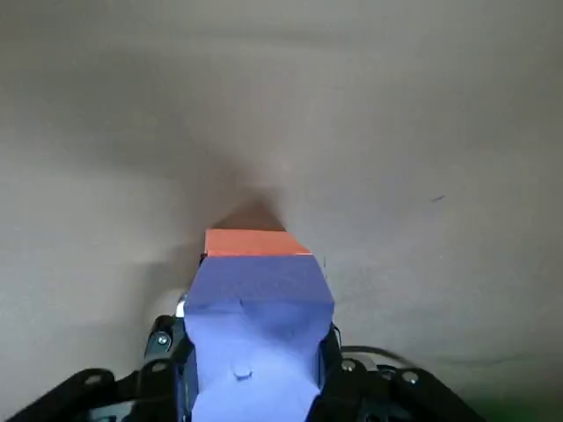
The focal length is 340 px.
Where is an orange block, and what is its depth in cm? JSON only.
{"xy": [223, 242], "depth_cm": 21.6}
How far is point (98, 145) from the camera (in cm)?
22.3
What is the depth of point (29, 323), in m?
0.240
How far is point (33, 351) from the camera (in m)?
0.244
